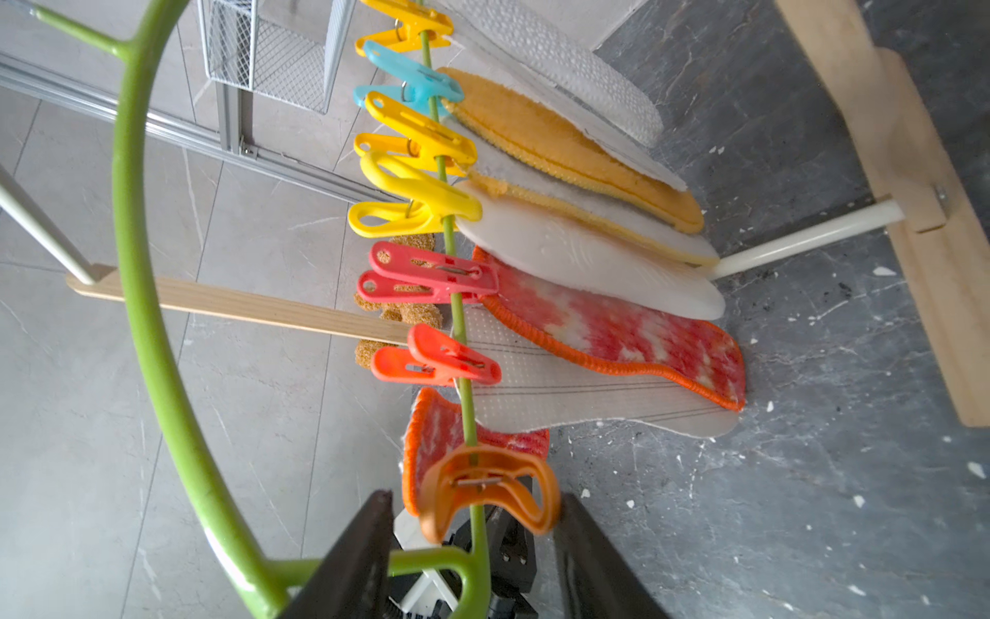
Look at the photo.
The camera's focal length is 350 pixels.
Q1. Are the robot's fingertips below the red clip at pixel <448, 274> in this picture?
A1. Yes.

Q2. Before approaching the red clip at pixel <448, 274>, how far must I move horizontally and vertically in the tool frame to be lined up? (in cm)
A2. Go 1.2cm left and 3.9cm up.

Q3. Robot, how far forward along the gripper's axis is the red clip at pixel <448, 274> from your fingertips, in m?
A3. The red clip at pixel <448, 274> is 0.066m ahead.

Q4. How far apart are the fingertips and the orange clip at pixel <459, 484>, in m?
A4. About 0.009m.

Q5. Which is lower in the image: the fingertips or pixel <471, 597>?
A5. Pixel <471, 597> is lower in the image.

